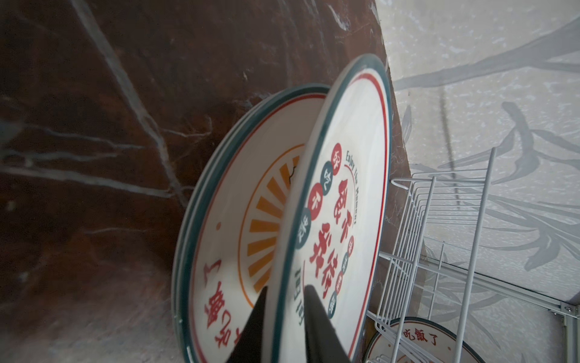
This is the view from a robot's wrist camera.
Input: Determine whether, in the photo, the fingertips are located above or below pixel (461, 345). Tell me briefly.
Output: The fingertips appear above pixel (461, 345) in the photo.
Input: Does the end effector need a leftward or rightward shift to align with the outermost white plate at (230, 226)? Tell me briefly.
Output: Left.
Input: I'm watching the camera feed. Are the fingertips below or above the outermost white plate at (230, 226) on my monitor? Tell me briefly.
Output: The fingertips appear below the outermost white plate at (230, 226) in the 2D image.
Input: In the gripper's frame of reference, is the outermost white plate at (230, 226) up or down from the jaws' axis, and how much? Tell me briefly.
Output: 0.024 m up in the wrist view.
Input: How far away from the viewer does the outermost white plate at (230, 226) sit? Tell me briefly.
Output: About 0.100 m from the camera.
